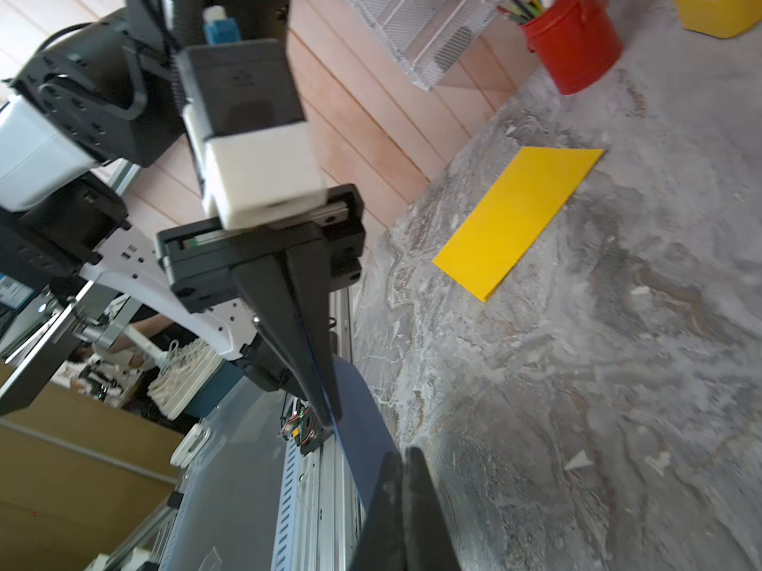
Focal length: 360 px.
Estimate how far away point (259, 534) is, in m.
0.473
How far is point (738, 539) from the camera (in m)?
0.175
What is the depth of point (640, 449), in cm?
22.5
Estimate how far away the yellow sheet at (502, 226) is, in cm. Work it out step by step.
Real span ≈ 20.8 cm
Edge pixels: (458, 282), (564, 149)
Apparent span = √((564 − 458)² + (282 − 149)²) = 170 px
Depth = focal length × real span / apparent span = 360 × 20.8 / 170 = 44.0 cm
